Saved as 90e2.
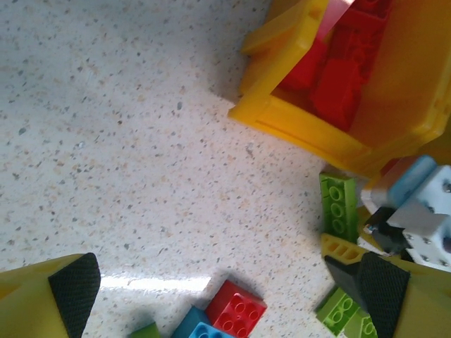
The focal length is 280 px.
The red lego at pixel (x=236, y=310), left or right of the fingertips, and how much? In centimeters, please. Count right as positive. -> 0.6
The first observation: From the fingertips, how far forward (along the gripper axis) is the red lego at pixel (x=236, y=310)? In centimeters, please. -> 7.1
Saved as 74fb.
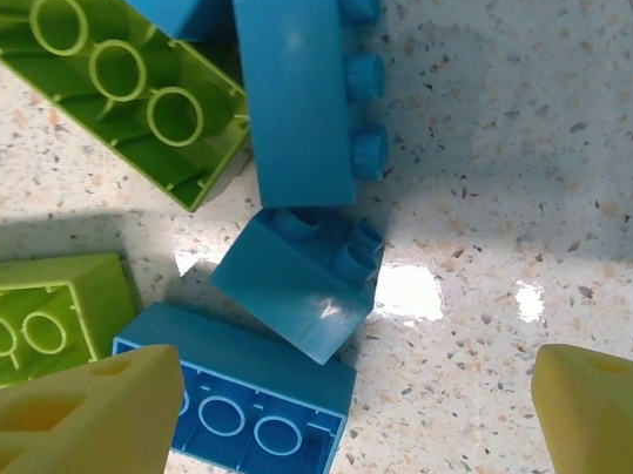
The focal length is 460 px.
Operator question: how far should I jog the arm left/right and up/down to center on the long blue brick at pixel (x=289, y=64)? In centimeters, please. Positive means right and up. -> [-1.3, 5.7]
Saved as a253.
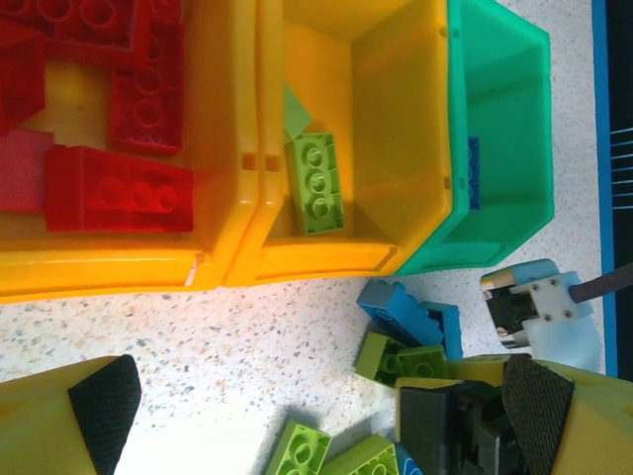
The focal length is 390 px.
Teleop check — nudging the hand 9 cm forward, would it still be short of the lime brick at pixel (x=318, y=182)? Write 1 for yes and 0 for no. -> 1
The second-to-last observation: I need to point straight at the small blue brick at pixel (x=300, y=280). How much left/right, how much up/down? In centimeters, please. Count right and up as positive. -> [-1.2, 1.3]
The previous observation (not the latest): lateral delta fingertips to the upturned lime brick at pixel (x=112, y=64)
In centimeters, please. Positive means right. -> -5.5
